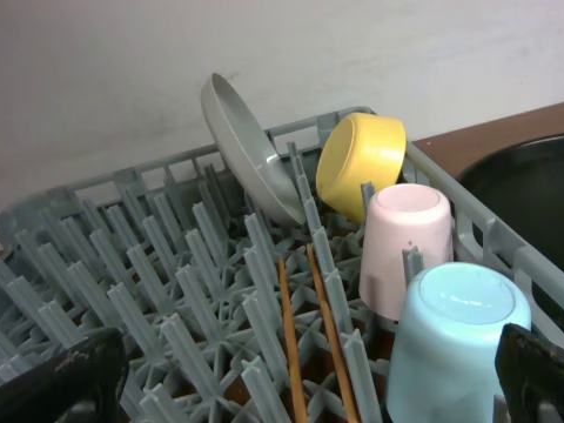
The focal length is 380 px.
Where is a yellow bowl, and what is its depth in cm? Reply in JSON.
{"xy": [364, 147], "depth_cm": 35.4}
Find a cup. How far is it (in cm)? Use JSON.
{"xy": [463, 300], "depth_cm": 18.1}
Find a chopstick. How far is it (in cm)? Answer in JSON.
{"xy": [291, 342], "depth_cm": 29.1}
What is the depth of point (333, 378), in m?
0.257
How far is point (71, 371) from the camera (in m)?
0.075
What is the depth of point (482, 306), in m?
0.176
